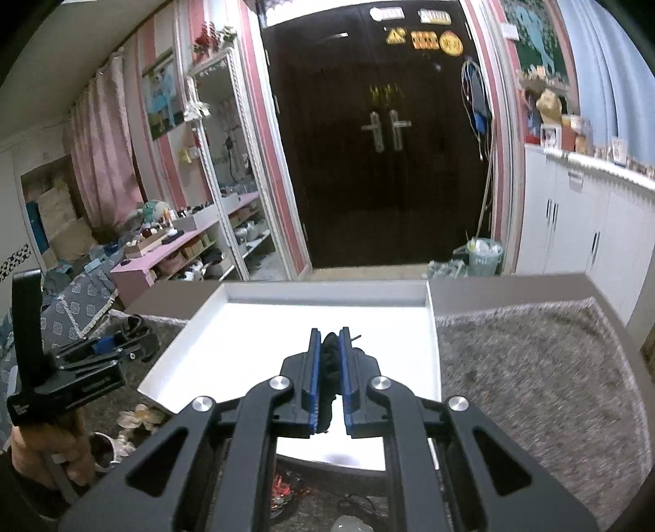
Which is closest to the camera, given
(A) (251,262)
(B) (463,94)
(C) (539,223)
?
(C) (539,223)

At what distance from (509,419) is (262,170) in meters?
1.573

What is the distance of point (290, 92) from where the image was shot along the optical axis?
1406mm

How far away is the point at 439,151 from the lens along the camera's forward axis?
4.549 ft

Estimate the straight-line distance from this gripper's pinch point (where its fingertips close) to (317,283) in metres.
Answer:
0.229

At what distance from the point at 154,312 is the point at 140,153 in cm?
194.6

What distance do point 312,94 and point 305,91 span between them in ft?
0.188

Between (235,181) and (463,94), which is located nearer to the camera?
(463,94)

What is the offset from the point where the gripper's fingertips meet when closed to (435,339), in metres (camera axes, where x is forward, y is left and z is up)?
(0.095, -0.104, -0.032)

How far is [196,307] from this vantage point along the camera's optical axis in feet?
1.387

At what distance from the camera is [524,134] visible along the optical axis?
36.28 inches

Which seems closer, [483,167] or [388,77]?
[388,77]

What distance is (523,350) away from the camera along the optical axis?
21.4 centimetres

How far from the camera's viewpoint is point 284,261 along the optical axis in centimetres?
172.3

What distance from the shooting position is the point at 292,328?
32.9 cm

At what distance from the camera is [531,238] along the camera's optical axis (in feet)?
3.516

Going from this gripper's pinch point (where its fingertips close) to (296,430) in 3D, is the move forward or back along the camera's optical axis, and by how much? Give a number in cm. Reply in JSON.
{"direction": "back", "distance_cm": 6.4}

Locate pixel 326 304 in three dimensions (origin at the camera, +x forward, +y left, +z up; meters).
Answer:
(0.362, 0.003, -0.051)

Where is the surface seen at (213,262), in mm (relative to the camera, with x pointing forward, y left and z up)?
(1629, 802, 46)

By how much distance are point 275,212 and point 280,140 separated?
53.1 cm

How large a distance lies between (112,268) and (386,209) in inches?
74.77

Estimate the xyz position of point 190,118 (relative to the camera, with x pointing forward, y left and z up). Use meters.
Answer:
(1.221, 0.882, 0.963)

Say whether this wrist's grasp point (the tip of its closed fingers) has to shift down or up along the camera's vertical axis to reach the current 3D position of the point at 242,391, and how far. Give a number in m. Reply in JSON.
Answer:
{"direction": "down", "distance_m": 0.101}

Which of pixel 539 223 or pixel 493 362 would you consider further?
pixel 539 223

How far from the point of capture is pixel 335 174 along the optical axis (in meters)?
1.651

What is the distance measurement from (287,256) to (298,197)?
45.0 cm

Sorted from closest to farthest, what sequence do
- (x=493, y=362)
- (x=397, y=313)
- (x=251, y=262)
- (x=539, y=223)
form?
(x=493, y=362) → (x=397, y=313) → (x=539, y=223) → (x=251, y=262)
